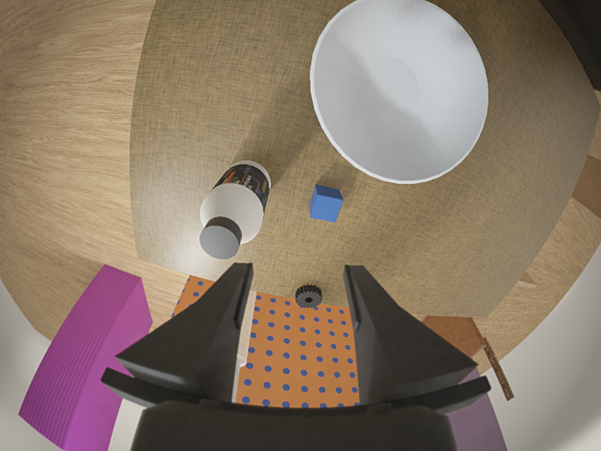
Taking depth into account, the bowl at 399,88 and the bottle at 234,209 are 20.5 cm apart.
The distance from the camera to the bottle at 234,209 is 17.3 cm.
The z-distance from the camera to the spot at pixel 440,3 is 14.5 cm.
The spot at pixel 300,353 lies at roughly 62.4 cm from the camera.
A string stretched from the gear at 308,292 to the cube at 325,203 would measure 15.4 cm.
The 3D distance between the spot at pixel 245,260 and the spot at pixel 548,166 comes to 54.8 cm.
